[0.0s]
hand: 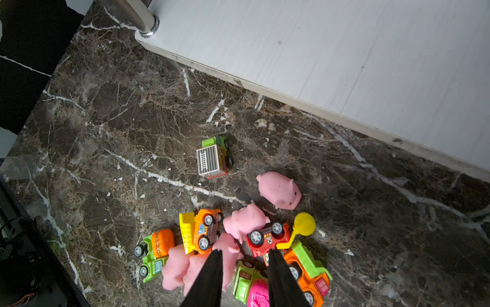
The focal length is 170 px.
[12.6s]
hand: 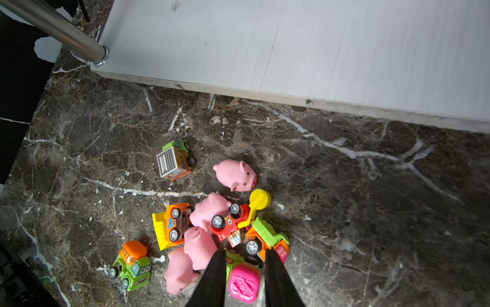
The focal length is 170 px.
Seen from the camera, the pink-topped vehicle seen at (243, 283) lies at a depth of 6.2 in.
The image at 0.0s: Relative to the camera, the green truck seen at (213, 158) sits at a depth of 7.6 in.
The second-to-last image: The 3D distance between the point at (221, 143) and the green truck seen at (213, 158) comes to 1.2 in.
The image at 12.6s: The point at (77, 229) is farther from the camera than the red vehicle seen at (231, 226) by 4.5 in.
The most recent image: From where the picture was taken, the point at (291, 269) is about 7.0 in away.
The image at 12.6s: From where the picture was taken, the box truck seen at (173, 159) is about 8.1 in away.
